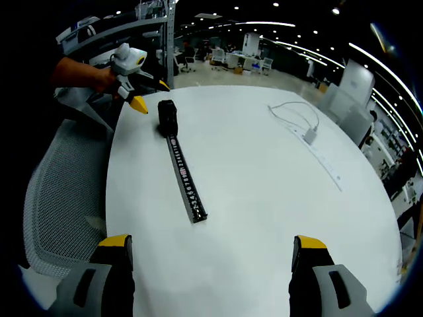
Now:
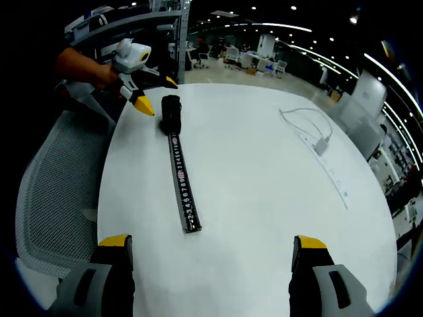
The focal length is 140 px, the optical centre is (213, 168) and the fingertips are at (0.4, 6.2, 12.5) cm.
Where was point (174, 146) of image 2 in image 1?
[173, 146]
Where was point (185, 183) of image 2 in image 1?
[187, 178]
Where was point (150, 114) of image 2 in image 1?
[144, 112]
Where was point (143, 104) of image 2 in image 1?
[139, 103]
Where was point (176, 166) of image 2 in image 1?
[178, 163]
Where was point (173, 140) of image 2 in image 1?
[172, 141]
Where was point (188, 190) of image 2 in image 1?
[191, 184]
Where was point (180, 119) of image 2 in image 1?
[176, 121]
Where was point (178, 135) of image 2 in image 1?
[176, 136]
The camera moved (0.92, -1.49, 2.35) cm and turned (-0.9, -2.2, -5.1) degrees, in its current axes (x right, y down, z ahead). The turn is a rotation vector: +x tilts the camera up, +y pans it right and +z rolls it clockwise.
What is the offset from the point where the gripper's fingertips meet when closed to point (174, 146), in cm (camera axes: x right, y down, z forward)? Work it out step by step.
Match in image 1: (173, 146)
Lens distortion: small
With the camera's turn undone = (173, 146) rotated by (0.9, 2.2, 5.1) degrees = (181, 141)
Parallax in x = 181 − 174 = 7 px, too small to triangulate
Estimated depth ≈ 29.1 cm
Right of the camera ≈ -8.4 cm
Down from the camera ≈ -4.8 cm
Offset = (right, down, depth) − fingertips = (-8.4, -4.8, 29.1) − (0.4, 6.2, 12.5) = (-8.8, -11.0, 16.6) cm
Between the fingers? no
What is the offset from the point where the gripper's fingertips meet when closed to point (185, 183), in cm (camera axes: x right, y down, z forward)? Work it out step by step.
Match in image 1: (187, 178)
Lens distortion: small
With the camera's turn undone = (187, 178) rotated by (0.9, 2.2, 5.1) degrees = (192, 174)
Parallax in y = 174 − 183 = -9 px, too small to triangulate
Estimated depth ≈ 23.7 cm
Right of the camera = (x − centre x) × depth ÷ focal length = (185 − 213) × 23.7 ÷ 140 = -4.7 cm
Down from the camera = (y − centre y) × depth ÷ focal length = (183 − 168) × 23.7 ÷ 140 = 2.5 cm
Offset = (right, down, depth) − fingertips = (-4.7, 2.5, 23.7) − (0.4, 6.2, 12.5) = (-5.1, -3.7, 11.2) cm
Between the fingers? no
